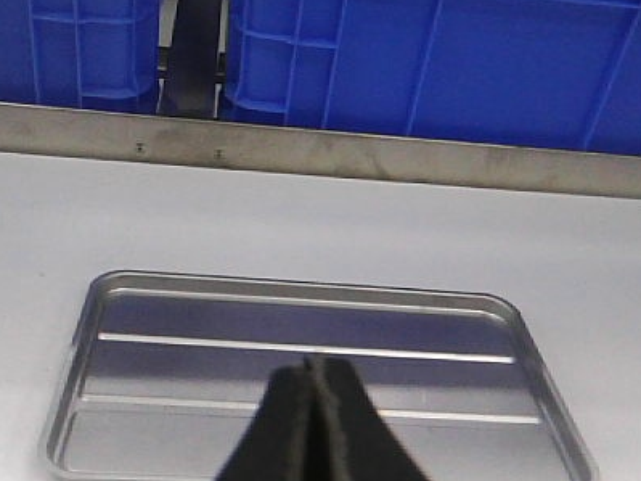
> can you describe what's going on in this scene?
a dark gripper points at an empty silver metal tray with raised ridges, sitting on a pale, smooth surface. behind it there's a metal rail running across, with blue plastic bins or panels and a dark post beyond it.
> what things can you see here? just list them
metal tray, pale tabletop, metal rail, blue plastic bins or panels, dark post, gripper
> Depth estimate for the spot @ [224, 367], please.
39.0 cm
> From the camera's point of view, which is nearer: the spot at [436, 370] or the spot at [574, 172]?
the spot at [436, 370]
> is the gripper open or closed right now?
it looks closed
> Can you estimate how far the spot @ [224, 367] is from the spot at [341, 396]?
29.6 cm
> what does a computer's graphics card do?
it handles the work of drawing images and video so they can be shown on a screen.
